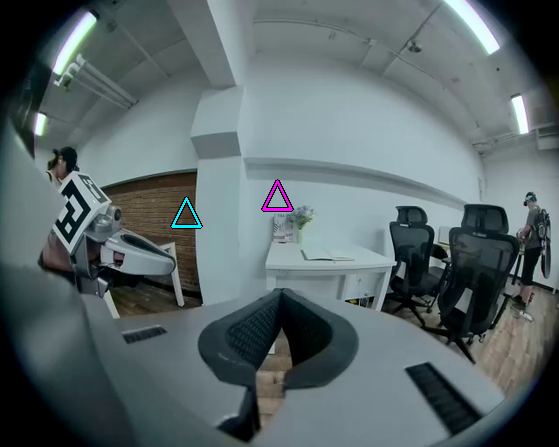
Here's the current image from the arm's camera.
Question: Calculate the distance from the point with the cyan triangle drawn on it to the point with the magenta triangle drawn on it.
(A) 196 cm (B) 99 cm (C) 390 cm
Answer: (B)

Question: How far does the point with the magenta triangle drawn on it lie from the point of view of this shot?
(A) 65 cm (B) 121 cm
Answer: (B)

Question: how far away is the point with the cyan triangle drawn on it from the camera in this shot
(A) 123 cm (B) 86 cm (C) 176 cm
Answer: (A)

